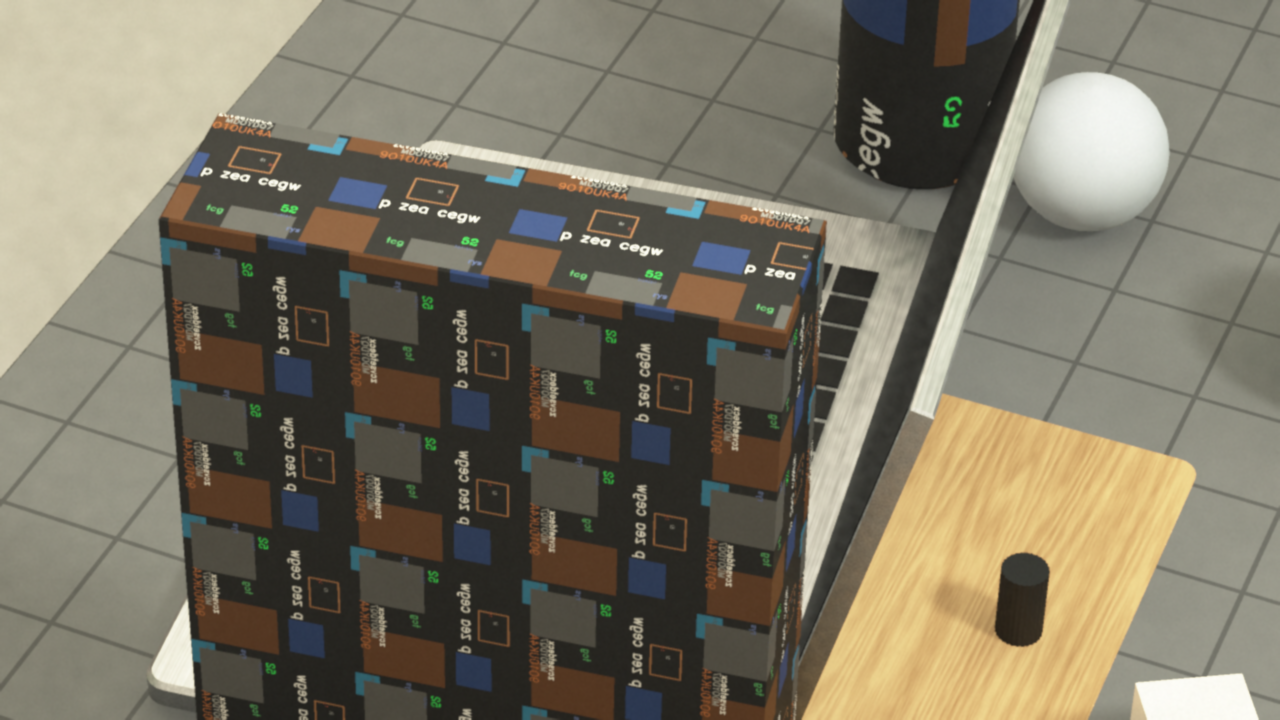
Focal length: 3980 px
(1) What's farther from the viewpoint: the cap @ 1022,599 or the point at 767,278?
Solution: cap @ 1022,599
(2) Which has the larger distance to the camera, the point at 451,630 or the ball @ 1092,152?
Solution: ball @ 1092,152
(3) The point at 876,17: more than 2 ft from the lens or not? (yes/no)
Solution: Yes
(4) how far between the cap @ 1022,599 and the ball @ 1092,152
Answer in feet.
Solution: 0.8
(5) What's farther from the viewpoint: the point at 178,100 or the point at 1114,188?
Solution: point at 178,100
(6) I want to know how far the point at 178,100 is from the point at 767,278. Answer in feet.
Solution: 6.4
